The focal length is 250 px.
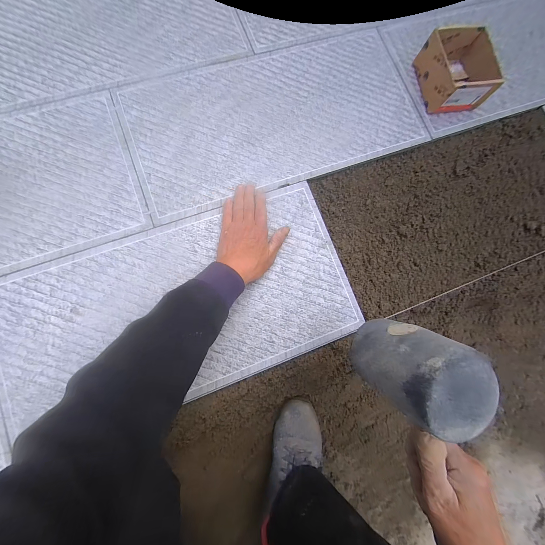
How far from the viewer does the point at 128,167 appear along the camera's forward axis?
0.46 meters

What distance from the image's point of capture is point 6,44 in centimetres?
47.6

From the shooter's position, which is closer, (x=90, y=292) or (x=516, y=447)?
(x=90, y=292)

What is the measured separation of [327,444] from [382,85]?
787mm

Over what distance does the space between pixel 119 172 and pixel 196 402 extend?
1.437ft

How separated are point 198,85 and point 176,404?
57.2cm

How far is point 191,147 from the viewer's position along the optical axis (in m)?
0.48

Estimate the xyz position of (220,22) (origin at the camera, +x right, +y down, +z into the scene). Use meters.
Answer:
(-0.111, -0.535, 0.527)

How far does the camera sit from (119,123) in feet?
1.55

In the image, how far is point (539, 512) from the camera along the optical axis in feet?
1.76

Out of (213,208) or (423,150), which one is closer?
(213,208)

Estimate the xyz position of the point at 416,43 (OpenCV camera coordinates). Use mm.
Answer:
(324, -515, 555)

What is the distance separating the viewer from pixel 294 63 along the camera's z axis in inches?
20.65

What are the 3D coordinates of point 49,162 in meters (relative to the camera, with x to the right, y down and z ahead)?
(-0.407, -0.201, 0.449)

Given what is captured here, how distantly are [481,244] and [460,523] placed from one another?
471mm

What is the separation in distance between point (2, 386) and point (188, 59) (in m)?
0.68

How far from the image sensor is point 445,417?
212mm

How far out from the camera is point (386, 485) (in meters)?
0.53

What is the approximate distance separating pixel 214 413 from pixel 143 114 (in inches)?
22.64

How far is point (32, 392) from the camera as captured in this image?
390 mm

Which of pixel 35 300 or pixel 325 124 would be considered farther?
pixel 325 124
